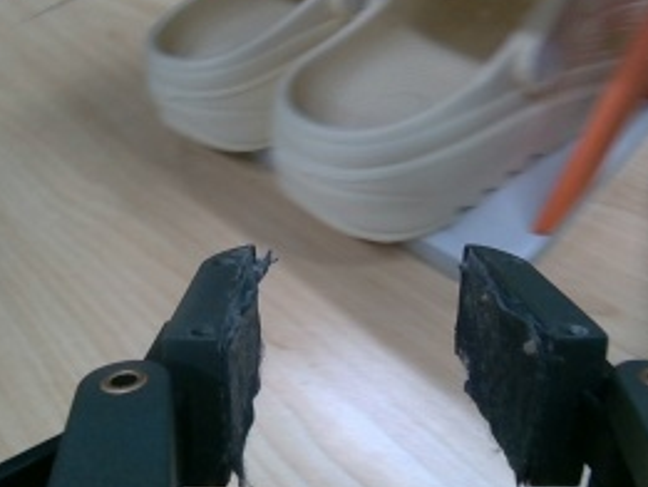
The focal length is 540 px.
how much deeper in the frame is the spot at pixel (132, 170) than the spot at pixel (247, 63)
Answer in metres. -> The spot at pixel (132, 170) is 0.06 m farther back.
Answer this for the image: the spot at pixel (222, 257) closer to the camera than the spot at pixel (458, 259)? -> Yes
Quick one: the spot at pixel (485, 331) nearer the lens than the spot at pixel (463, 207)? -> Yes
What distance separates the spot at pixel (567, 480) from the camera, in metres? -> Its depth is about 0.08 m.
